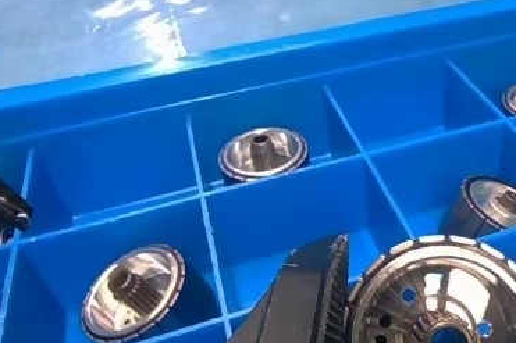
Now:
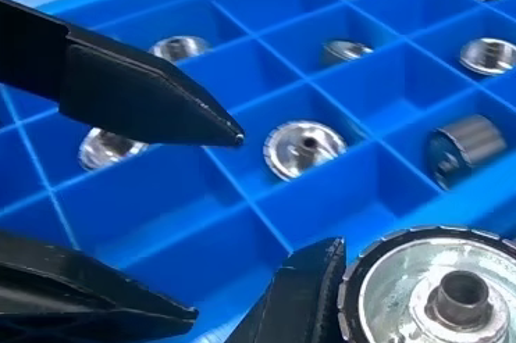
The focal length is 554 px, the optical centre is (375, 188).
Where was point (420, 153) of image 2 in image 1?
out of view
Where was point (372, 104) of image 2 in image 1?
out of view
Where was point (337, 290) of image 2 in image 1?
on the gripper
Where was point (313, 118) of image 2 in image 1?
hidden
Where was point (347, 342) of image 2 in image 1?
on the gripper
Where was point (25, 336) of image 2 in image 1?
on the gripper
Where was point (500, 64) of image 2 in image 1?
out of view
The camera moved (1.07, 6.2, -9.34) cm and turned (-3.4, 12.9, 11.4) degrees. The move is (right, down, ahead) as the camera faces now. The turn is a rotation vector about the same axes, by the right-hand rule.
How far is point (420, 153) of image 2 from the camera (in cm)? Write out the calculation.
In image 1: out of view, so can't triangulate
Estimated depth ~ 25.0 cm
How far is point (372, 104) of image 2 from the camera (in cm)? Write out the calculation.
In image 1: out of view, so can't triangulate
Estimated depth ~ 29.2 cm
